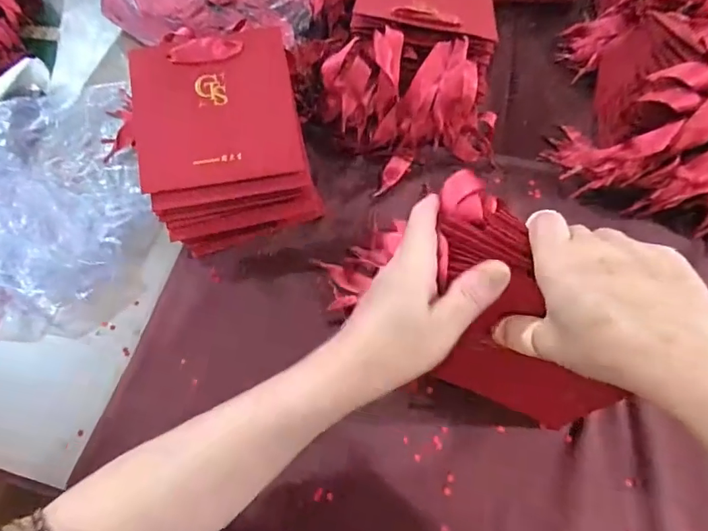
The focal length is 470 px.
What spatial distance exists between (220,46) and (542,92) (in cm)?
37.9

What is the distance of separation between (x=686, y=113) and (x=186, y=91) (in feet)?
1.429

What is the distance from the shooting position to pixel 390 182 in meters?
0.500

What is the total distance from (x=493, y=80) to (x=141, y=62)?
40.4 centimetres

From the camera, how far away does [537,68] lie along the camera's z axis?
23.70 inches

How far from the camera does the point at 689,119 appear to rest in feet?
1.465

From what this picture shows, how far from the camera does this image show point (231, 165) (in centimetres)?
40.3

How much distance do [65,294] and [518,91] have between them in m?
0.544

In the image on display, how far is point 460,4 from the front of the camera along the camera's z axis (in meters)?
0.514

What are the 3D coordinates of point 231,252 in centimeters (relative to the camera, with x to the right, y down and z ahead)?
(-12.3, -1.3, 45.8)

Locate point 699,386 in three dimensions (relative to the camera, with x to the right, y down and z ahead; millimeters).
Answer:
(149, 53, 224)

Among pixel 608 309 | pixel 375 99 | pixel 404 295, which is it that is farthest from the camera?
pixel 375 99

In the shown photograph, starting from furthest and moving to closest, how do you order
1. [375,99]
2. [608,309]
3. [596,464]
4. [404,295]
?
[375,99] → [596,464] → [404,295] → [608,309]

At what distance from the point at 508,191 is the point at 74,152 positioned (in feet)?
1.534

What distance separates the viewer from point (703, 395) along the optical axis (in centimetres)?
22.3

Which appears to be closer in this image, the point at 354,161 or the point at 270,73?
the point at 270,73

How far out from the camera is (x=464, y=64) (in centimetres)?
47.2

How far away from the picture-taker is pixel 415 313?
281mm

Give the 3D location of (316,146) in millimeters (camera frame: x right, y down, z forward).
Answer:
(-41, -125, 498)

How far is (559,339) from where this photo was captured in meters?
0.278

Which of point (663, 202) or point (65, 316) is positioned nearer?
point (65, 316)

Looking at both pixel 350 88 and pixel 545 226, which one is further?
pixel 350 88

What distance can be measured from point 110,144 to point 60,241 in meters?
0.146
